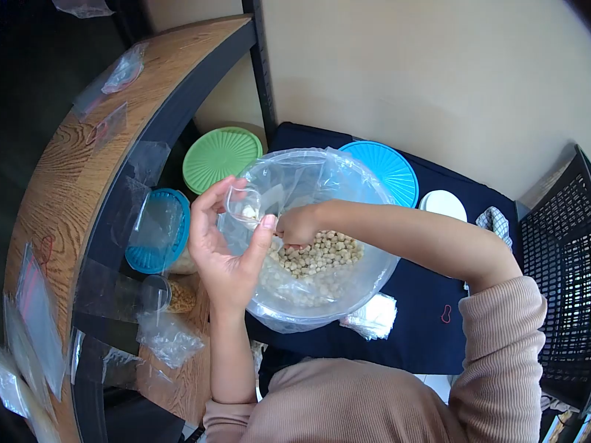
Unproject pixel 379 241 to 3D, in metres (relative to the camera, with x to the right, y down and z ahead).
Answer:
(0.085, 0.020, 0.220)

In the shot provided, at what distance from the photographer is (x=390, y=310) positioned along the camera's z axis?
0.369 meters

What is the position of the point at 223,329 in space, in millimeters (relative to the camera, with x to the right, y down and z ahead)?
(-74, 109, 204)

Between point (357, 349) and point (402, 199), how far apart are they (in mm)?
319

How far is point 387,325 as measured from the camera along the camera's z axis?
14.13 inches

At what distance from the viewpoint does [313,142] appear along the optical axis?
52.5cm

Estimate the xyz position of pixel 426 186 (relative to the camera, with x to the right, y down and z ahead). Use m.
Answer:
(0.303, -0.084, 0.461)

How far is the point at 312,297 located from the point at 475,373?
0.242m

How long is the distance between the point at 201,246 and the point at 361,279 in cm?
23.4

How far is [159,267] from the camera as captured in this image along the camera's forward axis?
1.485 feet

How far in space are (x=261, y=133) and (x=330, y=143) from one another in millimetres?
215

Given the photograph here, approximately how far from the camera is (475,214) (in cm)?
44.1

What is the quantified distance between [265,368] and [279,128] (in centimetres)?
58.3

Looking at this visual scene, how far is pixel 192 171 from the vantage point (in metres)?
0.527

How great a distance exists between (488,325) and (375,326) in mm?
248

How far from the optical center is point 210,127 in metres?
0.684

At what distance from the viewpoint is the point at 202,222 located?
172mm

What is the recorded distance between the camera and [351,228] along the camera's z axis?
0.236m
